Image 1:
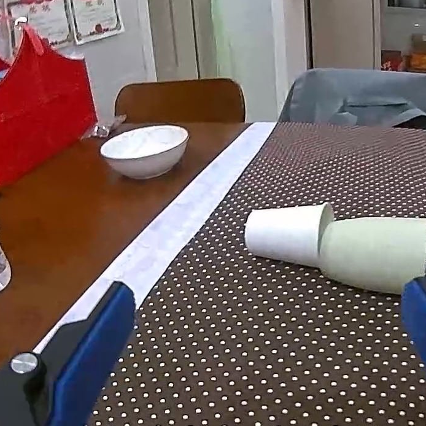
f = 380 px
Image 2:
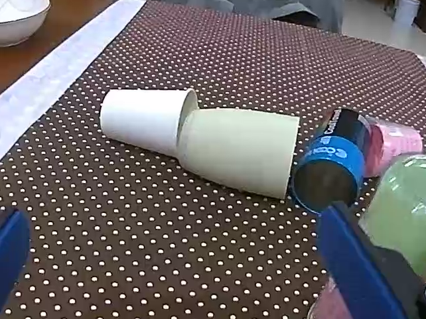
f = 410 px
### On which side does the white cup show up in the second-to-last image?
right

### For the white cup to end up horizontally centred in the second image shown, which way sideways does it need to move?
right

